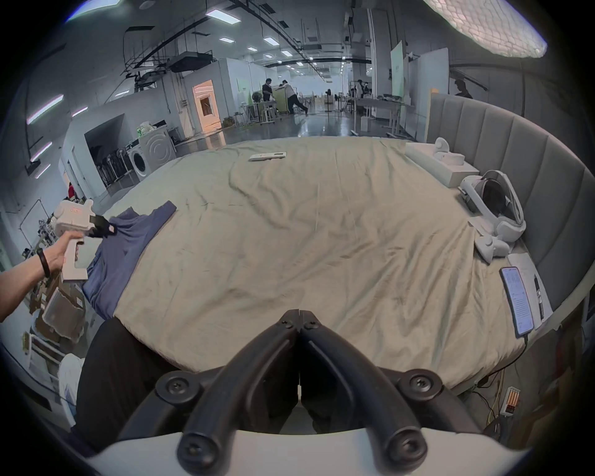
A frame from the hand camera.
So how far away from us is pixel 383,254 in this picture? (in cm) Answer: 28.9 centimeters
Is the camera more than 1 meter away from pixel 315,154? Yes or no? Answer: no
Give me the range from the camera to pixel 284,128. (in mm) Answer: 3772 millimeters
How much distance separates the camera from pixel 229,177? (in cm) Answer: 59.3 centimeters
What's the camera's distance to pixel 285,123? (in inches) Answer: 168.7 inches
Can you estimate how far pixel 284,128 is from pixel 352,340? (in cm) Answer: 456.1 centimeters
